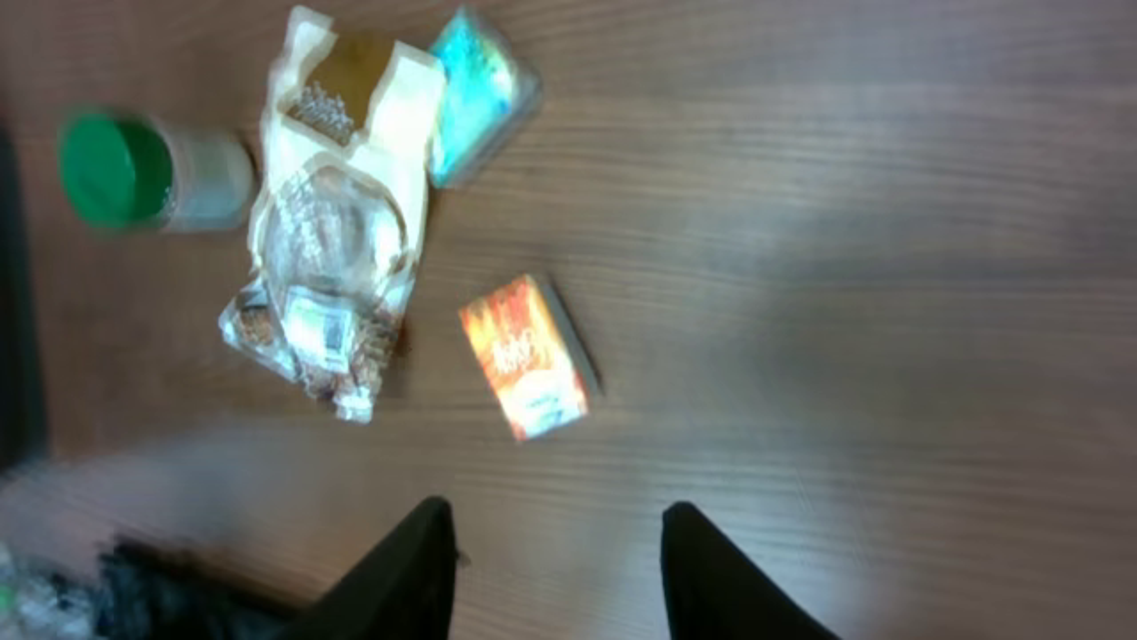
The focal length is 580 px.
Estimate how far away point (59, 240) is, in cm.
49.5
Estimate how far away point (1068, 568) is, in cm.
25.3
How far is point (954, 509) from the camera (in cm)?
26.6
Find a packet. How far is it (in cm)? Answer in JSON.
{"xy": [526, 345], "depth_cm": 30.6}
